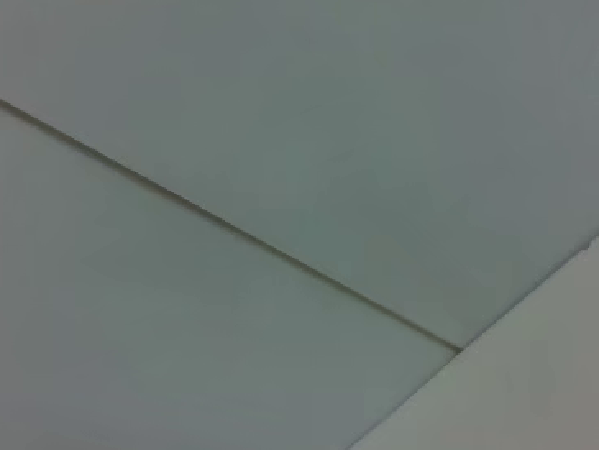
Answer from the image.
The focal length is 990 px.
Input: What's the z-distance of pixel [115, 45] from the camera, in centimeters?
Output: Approximately 38.2 centimeters
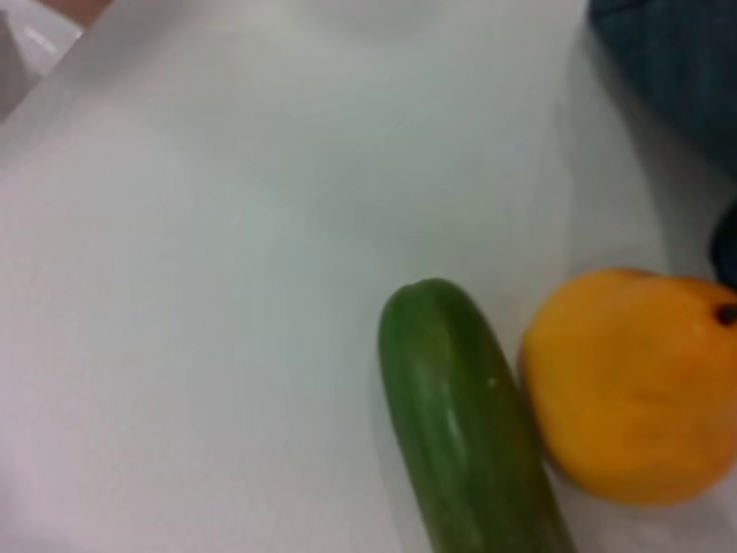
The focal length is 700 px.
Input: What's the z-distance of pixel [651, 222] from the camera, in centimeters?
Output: Approximately 31.0 centimeters
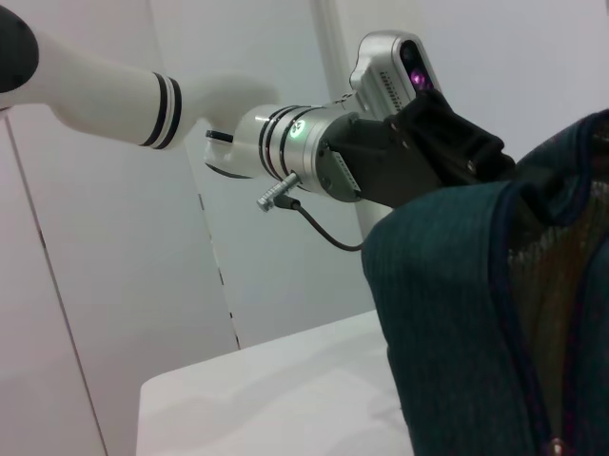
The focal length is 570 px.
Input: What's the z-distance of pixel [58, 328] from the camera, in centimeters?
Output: Approximately 134.5 centimeters
